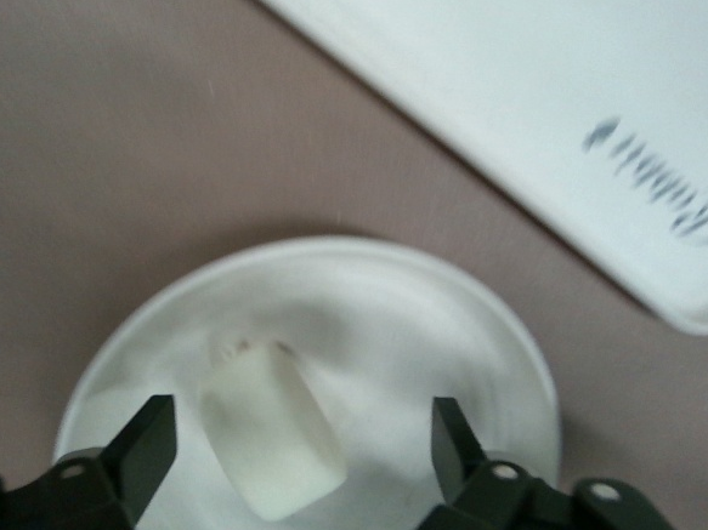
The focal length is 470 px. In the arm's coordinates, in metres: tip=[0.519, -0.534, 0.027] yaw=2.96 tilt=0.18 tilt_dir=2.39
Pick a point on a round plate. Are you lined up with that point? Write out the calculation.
Round plate: pixel (426, 331)
Going straight down, the gripper lands at: (302, 422)
Gap right in the image: about 0.054 m
Gap up in the image: about 0.022 m
Image right, in the arm's axes = (cos(yaw), sin(yaw)) = (cos(2.96), sin(2.96)) = (-0.984, 0.181)
Image up, in the arm's axes = (-sin(yaw), cos(yaw)) = (-0.181, -0.984)
Move = gap right * image right + gap up * image up = 0.054 * (-0.984, 0.181) + 0.022 * (-0.181, -0.984) = (-0.057, -0.012) m
Target = tip + move = (0.519, -0.534) + (-0.057, -0.012) = (0.462, -0.546) m
Distance to move = sqrt((-0.057)^2 + (-0.012)^2) = 0.058 m
Lined up (within 0.02 m)? 0.058 >= 0.02, so no
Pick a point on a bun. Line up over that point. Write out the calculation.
Bun: pixel (271, 433)
Going straight down, the gripper lands at: (302, 422)
Gap right in the image: about -0.011 m
Gap up in the image: about -0.002 m
Image right, in the arm's axes = (cos(yaw), sin(yaw)) = (cos(2.96), sin(2.96)) = (-0.984, 0.181)
Image up, in the arm's axes = (-sin(yaw), cos(yaw)) = (-0.181, -0.984)
Move = gap right * image right + gap up * image up = -0.011 * (-0.984, 0.181) + (-0.002) * (-0.181, -0.984) = (0.011, 0.000) m
Target = tip + move = (0.519, -0.534) + (0.011, 0.000) = (0.530, -0.534) m
Distance to move = sqrt(0.011^2 + 0.000^2) = 0.011 m
Lined up to begin with (within 0.02 m)? 0.011 < 0.02, so yes
